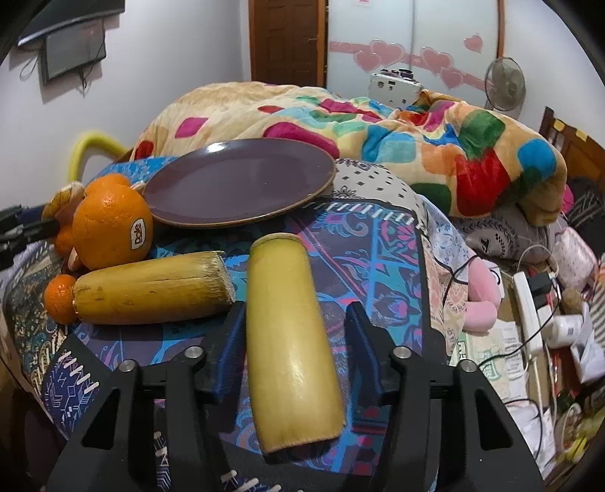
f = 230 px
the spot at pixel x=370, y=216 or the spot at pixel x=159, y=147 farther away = The spot at pixel x=159, y=147
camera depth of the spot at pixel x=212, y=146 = 27.4 centimetres
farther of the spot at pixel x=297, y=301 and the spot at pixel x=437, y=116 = The spot at pixel x=437, y=116
